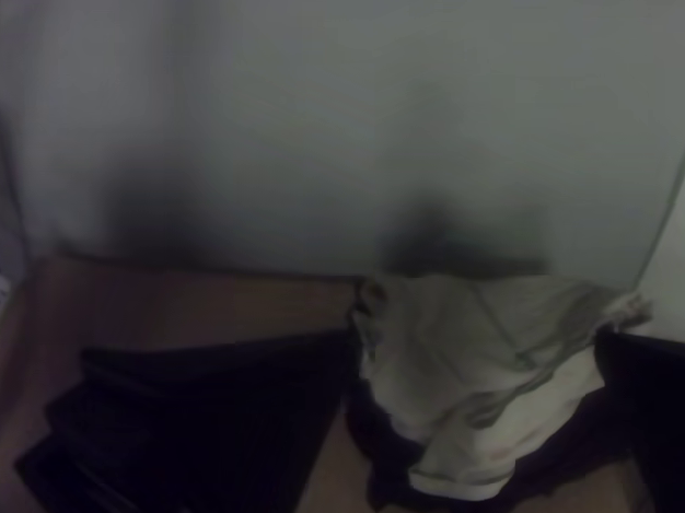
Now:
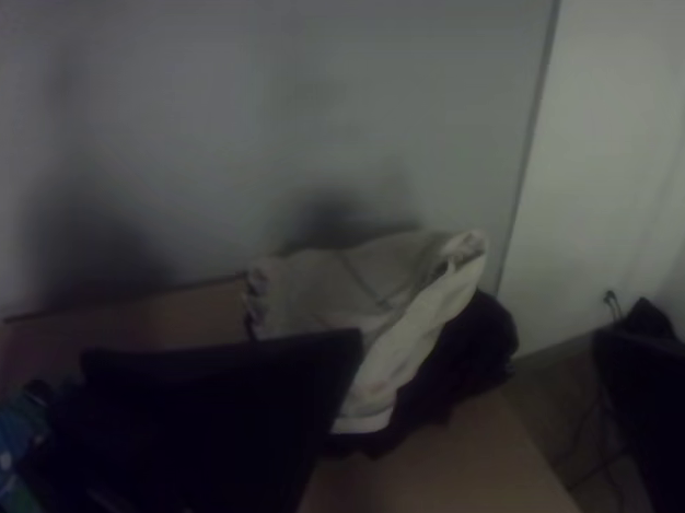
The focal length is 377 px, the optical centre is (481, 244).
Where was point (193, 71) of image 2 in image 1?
[328, 50]
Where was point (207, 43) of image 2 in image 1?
[349, 22]
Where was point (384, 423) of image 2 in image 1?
[493, 493]
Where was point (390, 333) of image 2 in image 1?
[530, 394]
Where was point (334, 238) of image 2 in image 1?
[453, 261]
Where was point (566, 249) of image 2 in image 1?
[682, 315]
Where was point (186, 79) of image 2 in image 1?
[320, 56]
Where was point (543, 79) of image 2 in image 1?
out of view
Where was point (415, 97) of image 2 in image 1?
[569, 127]
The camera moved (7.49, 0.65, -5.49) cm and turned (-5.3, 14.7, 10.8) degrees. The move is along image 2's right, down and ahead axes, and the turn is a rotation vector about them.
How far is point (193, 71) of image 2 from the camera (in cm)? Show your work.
Match in image 1: (328, 50)
Lens distortion: too large to triangulate
Depth by eye ≈ 43.8 cm
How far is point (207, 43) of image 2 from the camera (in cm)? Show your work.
Match in image 1: (349, 22)
Lens distortion: too large to triangulate
Depth by eye ≈ 42.4 cm
